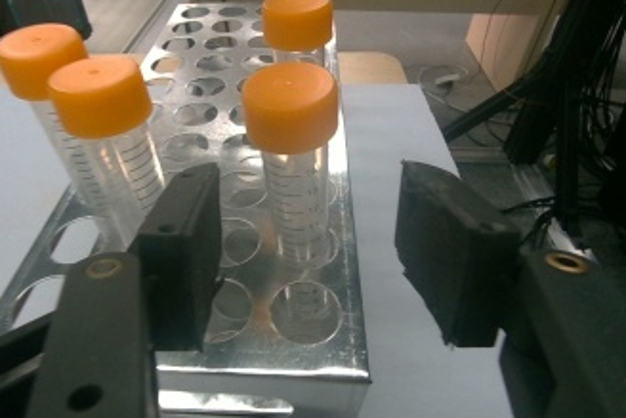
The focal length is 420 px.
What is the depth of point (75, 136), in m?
0.094
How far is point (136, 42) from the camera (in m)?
1.974
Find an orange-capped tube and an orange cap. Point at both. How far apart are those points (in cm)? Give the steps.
Orange-capped tube: pixel (291, 100), depth ≈ 8.4 cm
Orange cap: pixel (35, 50), depth ≈ 10.0 cm
Difference across the image ≈ 6.4 cm
Depth difference = 10.0 − 8.4 = 1.6 cm
Total distance = √(difference across the image² + depth difference²) = √(6.4² + 1.6²) = 6.6 cm
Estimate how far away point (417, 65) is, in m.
1.788
